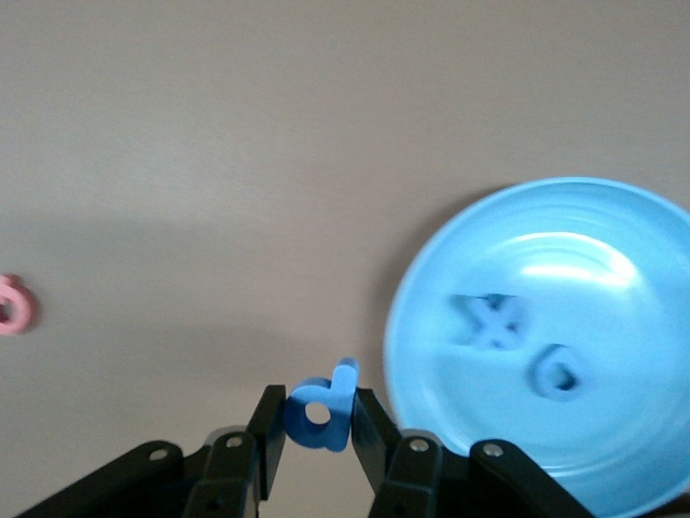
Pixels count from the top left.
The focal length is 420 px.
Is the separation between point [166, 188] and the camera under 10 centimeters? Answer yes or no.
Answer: no
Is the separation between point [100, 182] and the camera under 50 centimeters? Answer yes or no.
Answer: yes
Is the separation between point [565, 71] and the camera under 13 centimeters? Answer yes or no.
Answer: no
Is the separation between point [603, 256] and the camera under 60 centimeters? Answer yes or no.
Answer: yes
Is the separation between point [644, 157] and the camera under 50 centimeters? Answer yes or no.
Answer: yes
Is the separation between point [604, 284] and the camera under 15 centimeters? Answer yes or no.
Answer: no
